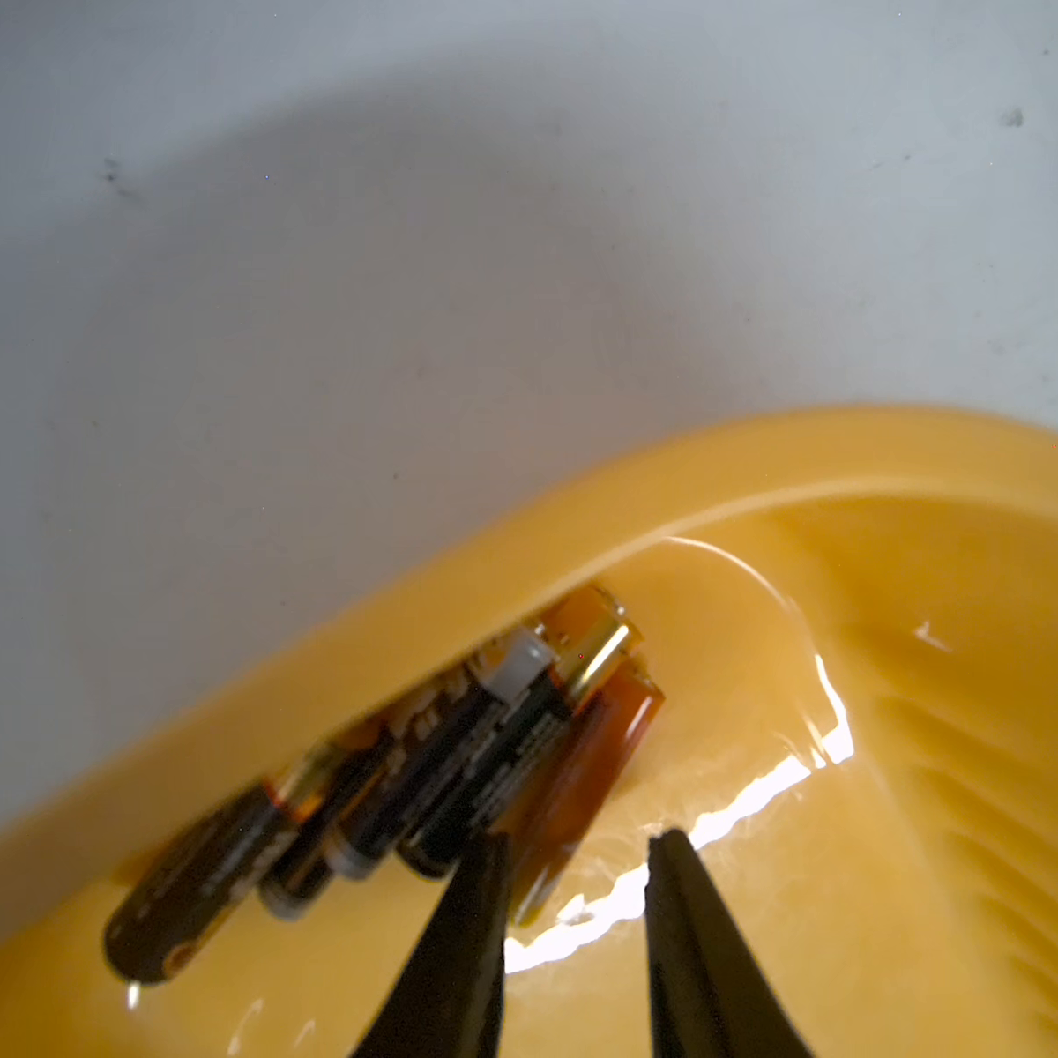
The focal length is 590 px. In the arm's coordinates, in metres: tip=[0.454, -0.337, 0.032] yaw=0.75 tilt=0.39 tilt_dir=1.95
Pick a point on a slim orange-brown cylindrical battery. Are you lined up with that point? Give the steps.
Slim orange-brown cylindrical battery: pixel (611, 725)
Spot straight below the gripper: (578, 829)
Gap right in the picture ≈ 0.006 m
Gap up in the picture ≈ 0.017 m
Picture right, in the arm's axes = (cos(yaw), sin(yaw)) = (cos(0.75), sin(0.75)) = (0.732, 0.682)
Picture up, in the arm's axes = (-sin(yaw), cos(yaw)) = (-0.682, 0.732)
Move = gap right · picture right + gap up · picture up = 0.006 · (0.732, 0.682) + 0.017 · (-0.682, 0.732) = (-0.007, 0.017) m
Goal = tip + move = (0.454, -0.337) + (-0.007, 0.017) = (0.447, -0.320) m
Length of the move = √((-0.007)² + 0.017²) = 0.018 m
Lined up (within 0.02 m)? 0.018 < 0.02, so yes
